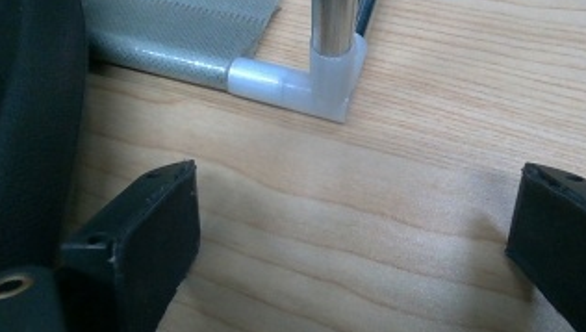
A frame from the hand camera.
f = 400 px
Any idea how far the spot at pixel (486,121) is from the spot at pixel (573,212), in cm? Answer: about 5.6 centimetres
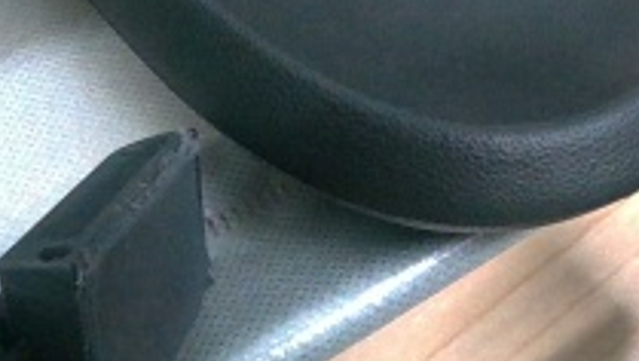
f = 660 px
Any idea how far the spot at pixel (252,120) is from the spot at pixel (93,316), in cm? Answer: about 3.6 centimetres
